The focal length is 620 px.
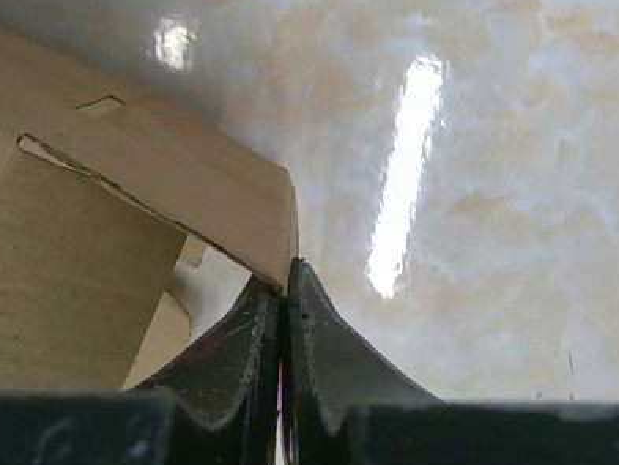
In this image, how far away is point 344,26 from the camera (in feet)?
0.665

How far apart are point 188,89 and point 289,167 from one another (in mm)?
44

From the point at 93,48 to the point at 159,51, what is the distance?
0.022 metres

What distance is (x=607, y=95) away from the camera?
0.216m

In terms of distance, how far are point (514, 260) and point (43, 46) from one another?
182 mm

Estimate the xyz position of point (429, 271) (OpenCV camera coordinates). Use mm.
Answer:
(44, 14, 232)

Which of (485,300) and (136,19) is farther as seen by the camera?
(485,300)

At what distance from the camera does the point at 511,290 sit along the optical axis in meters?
0.236

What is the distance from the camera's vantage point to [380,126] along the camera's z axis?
0.702 feet

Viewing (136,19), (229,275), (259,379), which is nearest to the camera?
(259,379)

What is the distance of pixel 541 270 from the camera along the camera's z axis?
23.4 cm

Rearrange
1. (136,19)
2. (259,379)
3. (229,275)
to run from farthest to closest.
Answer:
1. (229,275)
2. (136,19)
3. (259,379)

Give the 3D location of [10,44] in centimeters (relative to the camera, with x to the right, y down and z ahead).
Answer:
(-9.3, -5.8, 18.6)

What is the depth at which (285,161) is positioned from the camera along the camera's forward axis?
21.5 centimetres

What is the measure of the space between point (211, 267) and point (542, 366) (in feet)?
0.443

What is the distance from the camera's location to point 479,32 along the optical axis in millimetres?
206

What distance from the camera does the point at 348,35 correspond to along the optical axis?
204 millimetres

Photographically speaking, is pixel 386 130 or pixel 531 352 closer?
pixel 386 130

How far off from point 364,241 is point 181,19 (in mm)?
100

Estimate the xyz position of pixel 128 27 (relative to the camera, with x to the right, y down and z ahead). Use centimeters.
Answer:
(-6.0, -6.8, 19.8)

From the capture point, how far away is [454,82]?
21.1cm
